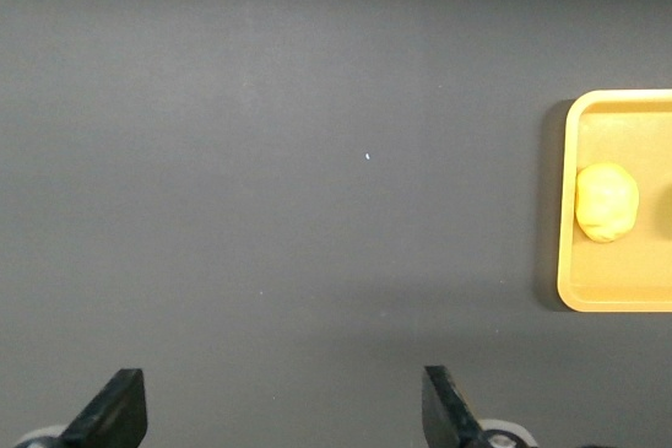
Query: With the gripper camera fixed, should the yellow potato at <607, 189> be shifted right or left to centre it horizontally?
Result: left
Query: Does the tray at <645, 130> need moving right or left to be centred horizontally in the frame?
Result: left
